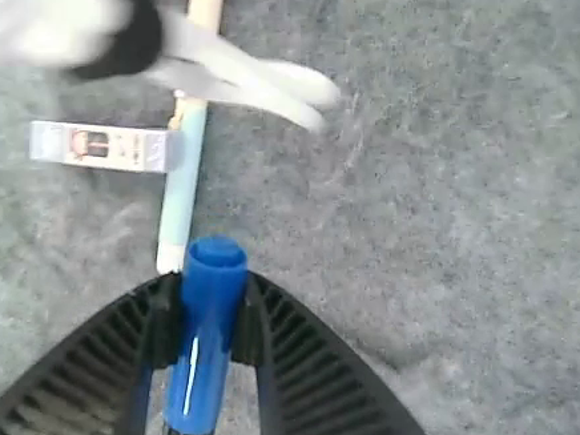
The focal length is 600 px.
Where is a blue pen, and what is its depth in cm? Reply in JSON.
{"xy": [214, 280], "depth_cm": 12.3}
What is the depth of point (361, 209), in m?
0.25
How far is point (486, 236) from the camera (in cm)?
24.6
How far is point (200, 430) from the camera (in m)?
0.13
